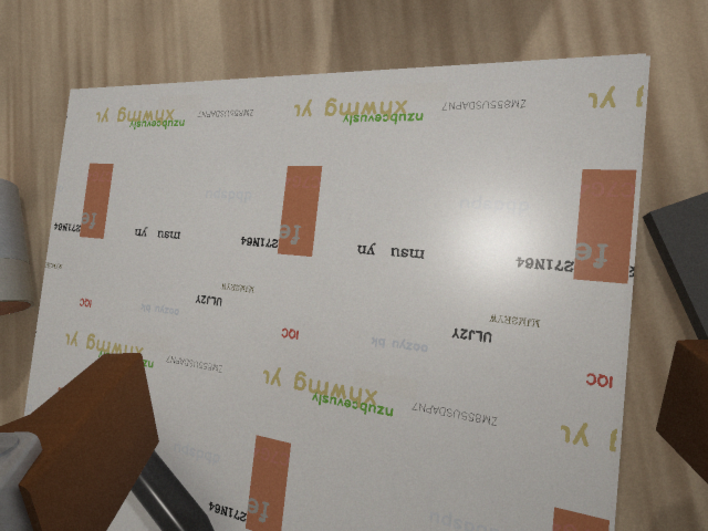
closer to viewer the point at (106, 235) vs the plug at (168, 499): plug at (168, 499)
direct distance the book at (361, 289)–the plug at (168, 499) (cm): 7
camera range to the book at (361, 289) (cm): 11
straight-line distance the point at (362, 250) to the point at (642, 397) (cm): 8
